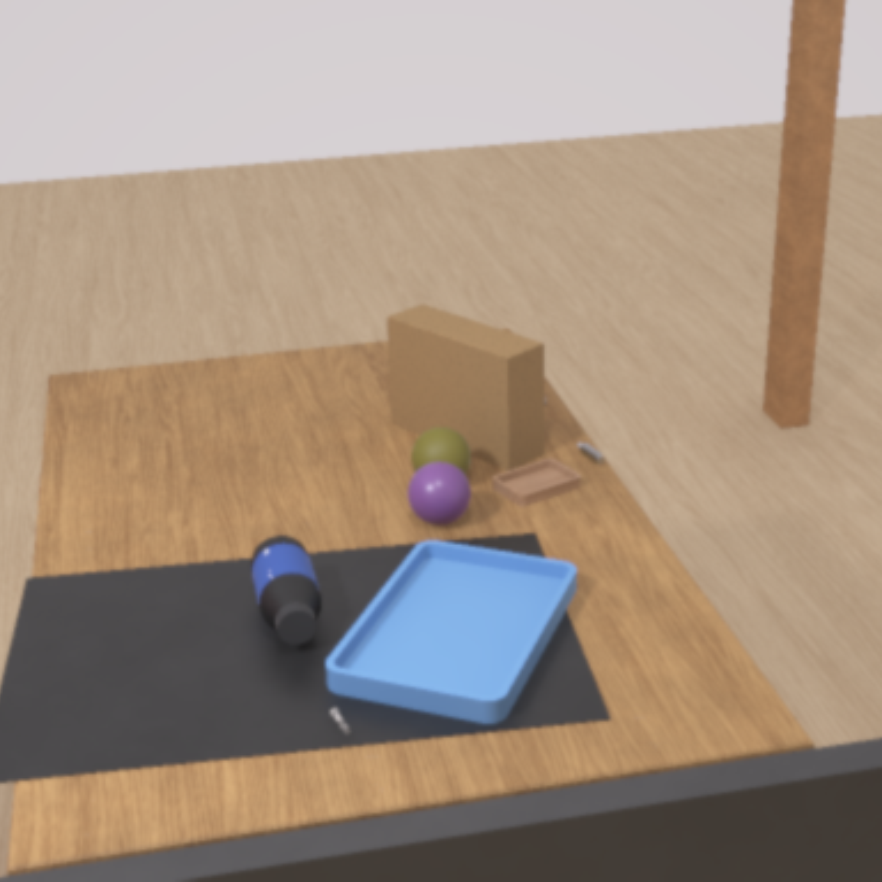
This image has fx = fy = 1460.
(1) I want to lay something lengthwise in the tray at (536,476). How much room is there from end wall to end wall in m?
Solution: 0.065
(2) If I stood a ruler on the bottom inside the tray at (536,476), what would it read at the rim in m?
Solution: 0.008
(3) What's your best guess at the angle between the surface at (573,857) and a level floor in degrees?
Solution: 90
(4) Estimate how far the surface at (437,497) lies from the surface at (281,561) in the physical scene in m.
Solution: 0.178
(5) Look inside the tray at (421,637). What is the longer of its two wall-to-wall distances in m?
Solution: 0.198
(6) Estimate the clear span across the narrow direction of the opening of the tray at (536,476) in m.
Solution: 0.043
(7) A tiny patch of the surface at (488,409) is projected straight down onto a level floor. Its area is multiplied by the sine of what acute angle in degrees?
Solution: 0
